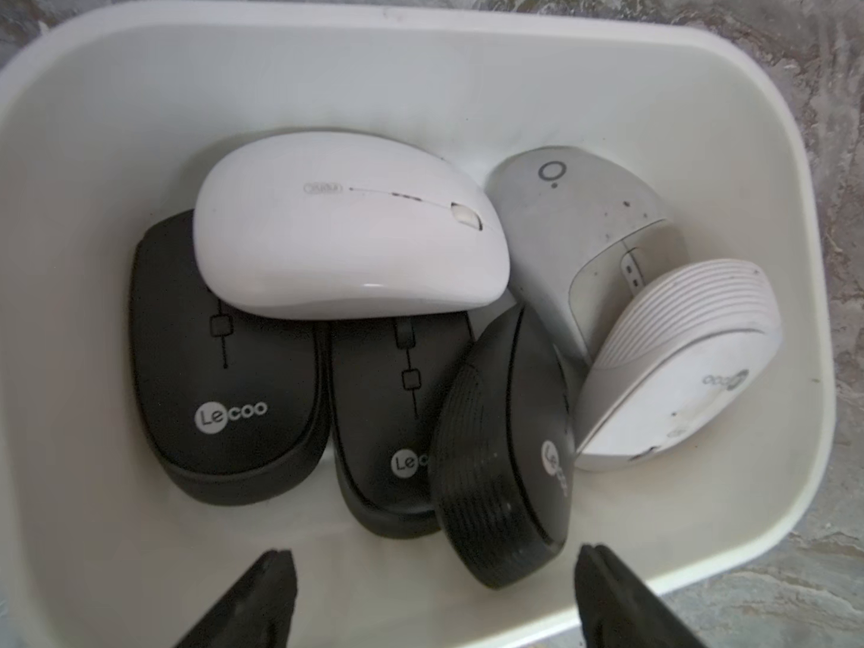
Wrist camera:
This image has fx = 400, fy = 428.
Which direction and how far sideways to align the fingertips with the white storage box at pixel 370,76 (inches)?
0.7 in to the left
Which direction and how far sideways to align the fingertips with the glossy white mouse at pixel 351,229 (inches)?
1.0 in to the left
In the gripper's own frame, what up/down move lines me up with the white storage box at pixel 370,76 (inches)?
3.9 in up
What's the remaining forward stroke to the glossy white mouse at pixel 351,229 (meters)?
0.061 m
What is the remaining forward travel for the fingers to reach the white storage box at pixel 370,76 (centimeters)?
7.4 cm
